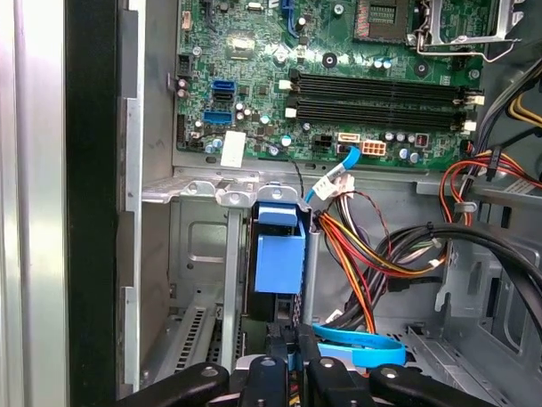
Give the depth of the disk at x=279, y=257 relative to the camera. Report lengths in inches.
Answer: 6.1
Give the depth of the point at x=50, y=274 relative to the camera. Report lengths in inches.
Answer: 5.3
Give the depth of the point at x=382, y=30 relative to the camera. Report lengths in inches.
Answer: 10.8
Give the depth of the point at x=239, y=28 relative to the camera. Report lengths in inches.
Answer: 10.7
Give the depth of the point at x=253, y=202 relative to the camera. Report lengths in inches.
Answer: 5.9
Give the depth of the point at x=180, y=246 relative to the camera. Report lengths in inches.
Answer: 12.1
